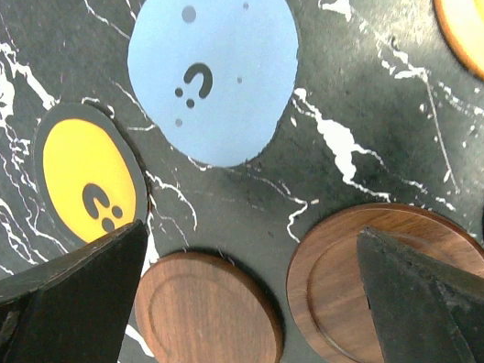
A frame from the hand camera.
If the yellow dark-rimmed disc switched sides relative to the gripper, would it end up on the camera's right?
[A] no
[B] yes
B
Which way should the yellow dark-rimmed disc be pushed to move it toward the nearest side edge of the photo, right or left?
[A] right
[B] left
B
